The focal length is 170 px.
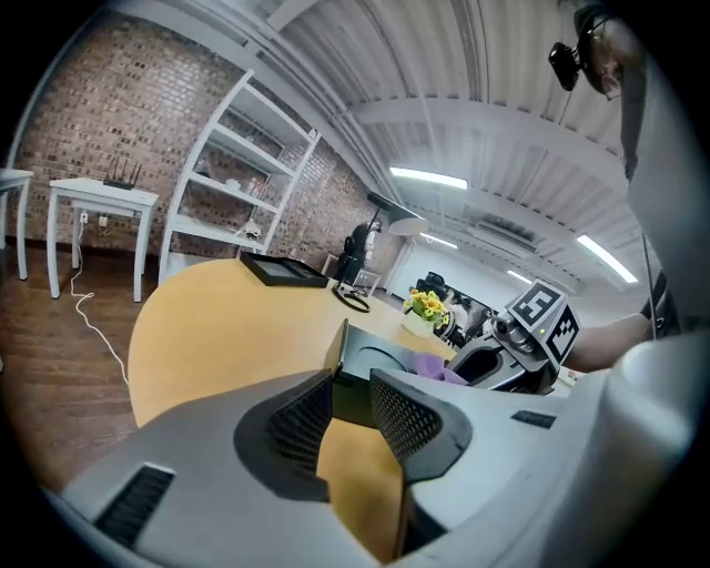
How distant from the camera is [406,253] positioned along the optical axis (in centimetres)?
559.5

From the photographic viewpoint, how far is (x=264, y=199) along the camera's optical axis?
1.939 metres

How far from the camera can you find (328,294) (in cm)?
66.9

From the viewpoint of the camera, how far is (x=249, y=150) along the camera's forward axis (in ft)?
3.684

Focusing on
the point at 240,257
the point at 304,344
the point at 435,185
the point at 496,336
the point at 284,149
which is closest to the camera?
the point at 496,336

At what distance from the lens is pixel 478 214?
3041 millimetres

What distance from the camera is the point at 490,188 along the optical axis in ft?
7.142

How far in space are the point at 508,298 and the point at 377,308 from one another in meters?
5.182

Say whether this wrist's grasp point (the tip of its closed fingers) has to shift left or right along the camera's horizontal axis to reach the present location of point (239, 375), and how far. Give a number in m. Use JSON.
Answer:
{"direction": "left", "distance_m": 0.156}

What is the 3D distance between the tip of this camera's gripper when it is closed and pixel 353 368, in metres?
0.088

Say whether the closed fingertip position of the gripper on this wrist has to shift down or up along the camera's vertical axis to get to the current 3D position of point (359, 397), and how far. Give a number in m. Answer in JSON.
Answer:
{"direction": "down", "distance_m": 0.084}

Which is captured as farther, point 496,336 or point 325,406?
point 496,336

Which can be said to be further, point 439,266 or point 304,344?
point 439,266

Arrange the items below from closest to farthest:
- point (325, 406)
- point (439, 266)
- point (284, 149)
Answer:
point (325, 406) < point (284, 149) < point (439, 266)

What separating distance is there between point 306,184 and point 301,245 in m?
1.004

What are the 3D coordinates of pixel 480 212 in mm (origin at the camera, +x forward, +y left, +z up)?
(2910, -2657, 1474)

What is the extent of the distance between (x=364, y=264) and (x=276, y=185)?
1.803 meters

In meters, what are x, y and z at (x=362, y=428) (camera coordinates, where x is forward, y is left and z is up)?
(0.181, -0.010, -0.195)

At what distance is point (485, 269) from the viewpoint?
166.91 inches

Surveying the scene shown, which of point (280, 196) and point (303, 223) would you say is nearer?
point (280, 196)

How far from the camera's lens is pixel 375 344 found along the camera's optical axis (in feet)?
0.891

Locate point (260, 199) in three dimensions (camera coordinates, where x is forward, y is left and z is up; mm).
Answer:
(1896, 1238, 1087)

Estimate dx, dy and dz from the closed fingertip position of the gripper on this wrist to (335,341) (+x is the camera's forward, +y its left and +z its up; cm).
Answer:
(17.4, 4.2, -5.0)

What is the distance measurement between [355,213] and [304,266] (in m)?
3.063

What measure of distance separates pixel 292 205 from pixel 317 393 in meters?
2.716

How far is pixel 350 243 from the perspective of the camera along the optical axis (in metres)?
2.671

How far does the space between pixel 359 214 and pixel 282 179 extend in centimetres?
198.5
